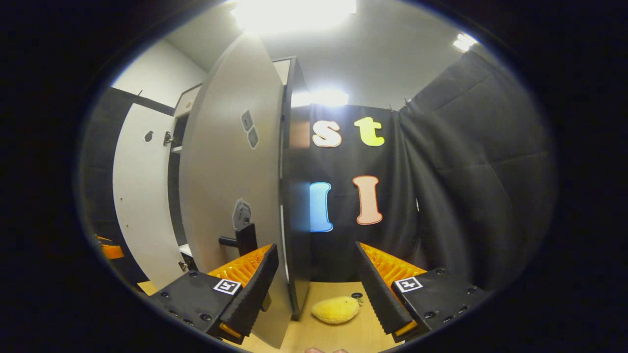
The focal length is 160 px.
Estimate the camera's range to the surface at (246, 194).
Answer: The camera sees the surface at (246, 194) at a depth of 19.5 centimeters.
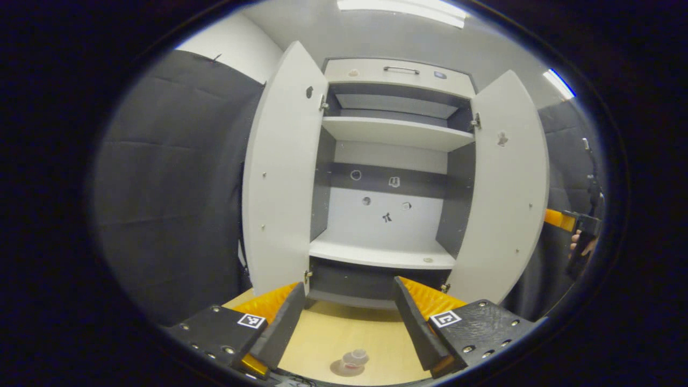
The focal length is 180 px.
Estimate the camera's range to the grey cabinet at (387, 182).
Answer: The camera sees the grey cabinet at (387, 182) at a depth of 70.0 centimeters.
